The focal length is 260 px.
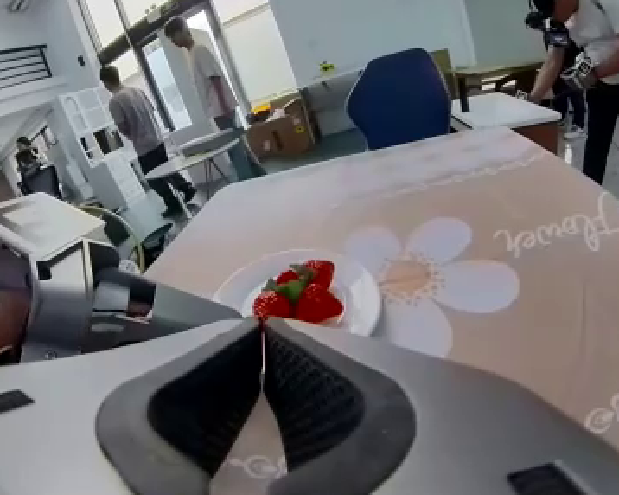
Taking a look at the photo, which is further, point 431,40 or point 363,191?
point 431,40

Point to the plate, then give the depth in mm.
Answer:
(360, 305), 237 mm

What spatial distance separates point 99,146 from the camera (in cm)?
292.9

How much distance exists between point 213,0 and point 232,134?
138.59 inches

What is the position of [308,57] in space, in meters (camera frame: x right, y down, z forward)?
(0.071, -2.470, 2.878)

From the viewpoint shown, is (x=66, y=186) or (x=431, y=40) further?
(x=66, y=186)

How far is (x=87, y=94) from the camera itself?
2563 millimetres

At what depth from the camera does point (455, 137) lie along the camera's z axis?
44.8 centimetres

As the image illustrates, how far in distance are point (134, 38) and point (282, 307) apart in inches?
207.11

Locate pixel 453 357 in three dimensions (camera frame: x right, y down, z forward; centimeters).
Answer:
(10.2, 7.9, 17.8)

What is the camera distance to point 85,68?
9.637 feet

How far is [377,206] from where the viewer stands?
13.83 inches

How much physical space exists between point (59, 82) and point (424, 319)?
646.9 centimetres

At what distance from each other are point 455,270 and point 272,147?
3211 millimetres

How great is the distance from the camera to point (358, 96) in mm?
1037

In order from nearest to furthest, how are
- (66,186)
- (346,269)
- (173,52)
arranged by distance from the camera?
(346,269), (173,52), (66,186)

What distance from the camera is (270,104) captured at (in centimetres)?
304.0

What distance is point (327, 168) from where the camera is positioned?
19.74 inches
